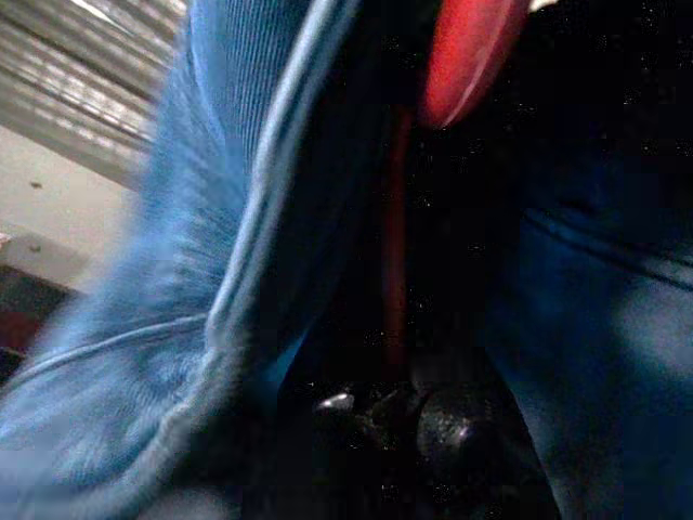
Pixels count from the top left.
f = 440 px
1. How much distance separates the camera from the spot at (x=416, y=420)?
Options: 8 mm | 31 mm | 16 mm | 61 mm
61 mm
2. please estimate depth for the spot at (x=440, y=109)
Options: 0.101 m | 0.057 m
0.057 m
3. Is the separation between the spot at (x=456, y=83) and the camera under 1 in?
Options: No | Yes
No
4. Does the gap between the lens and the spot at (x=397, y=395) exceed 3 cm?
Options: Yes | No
Yes
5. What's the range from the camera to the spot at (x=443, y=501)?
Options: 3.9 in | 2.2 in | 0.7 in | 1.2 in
2.2 in
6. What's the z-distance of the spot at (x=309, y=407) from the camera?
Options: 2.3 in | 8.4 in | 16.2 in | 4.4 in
2.3 in
